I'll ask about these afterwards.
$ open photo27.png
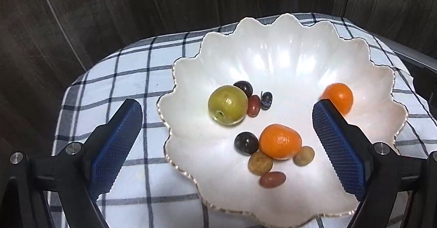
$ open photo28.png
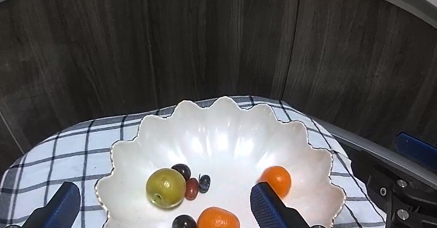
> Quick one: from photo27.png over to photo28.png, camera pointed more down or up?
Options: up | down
up
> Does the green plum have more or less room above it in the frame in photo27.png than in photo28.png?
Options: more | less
less
